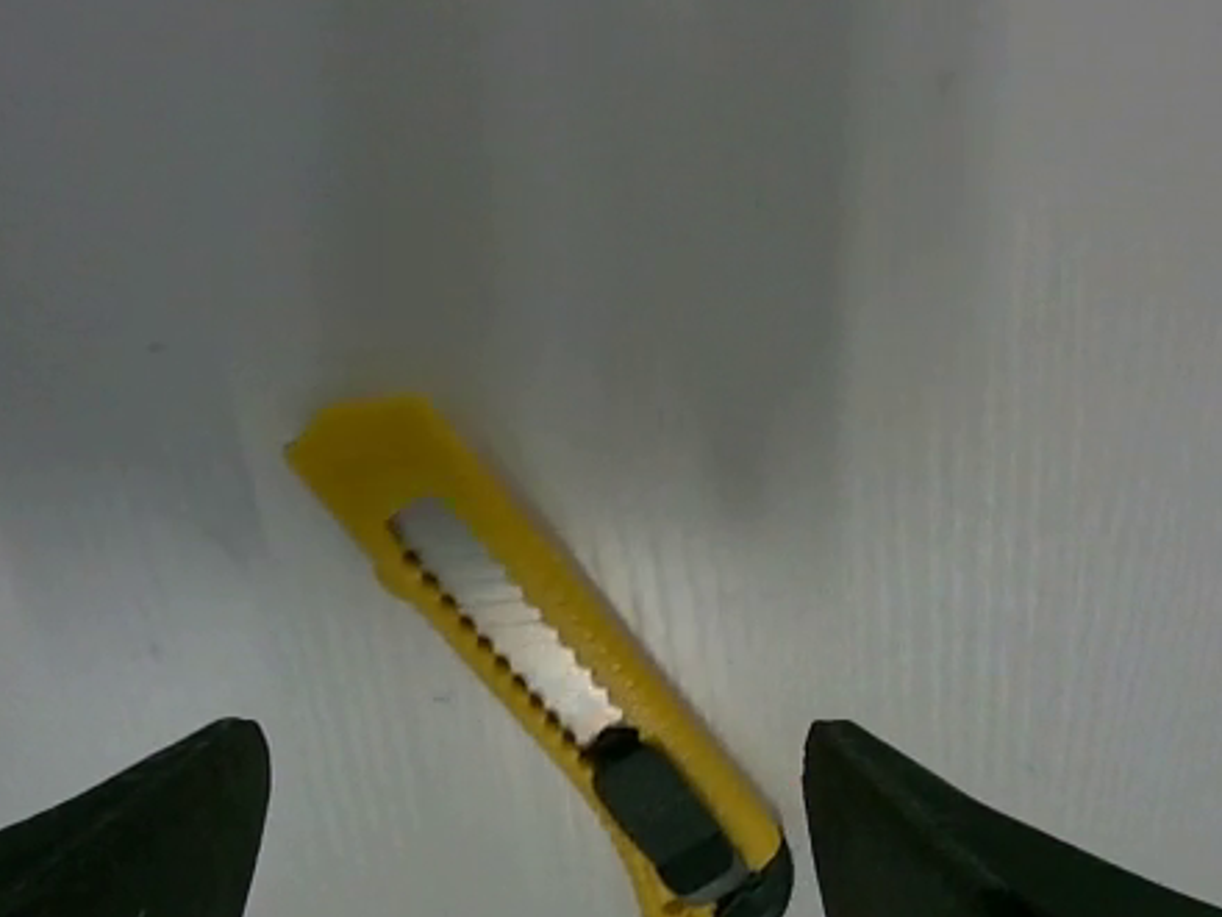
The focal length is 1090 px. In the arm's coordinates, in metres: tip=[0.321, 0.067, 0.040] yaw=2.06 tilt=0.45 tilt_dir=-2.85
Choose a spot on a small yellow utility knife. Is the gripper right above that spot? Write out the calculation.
Small yellow utility knife: pixel (445, 537)
Spot straight below the gripper: (520, 638)
Offset right in the image ≈ -0.011 m
Offset up in the image ≈ 0.018 m
Image right, in the arm's axes = (cos(yaw), sin(yaw)) = (cos(2.06), sin(2.06)) = (-0.470, 0.883)
Image up, in the arm's axes = (-sin(yaw), cos(yaw)) = (-0.883, -0.470)
Move = offset right · image right + offset up · image up = -0.011 · (-0.470, 0.883) + 0.018 · (-0.883, -0.470) = (-0.011, -0.018) m
New position = tip + move = (0.321, 0.067) + (-0.011, -0.018) = (0.310, 0.049) m
Distance to move = √((-0.011)² + (-0.018)²) = 0.021 m
Lined up (within 0.02 m)? 0.021 ≥ 0.02, so no
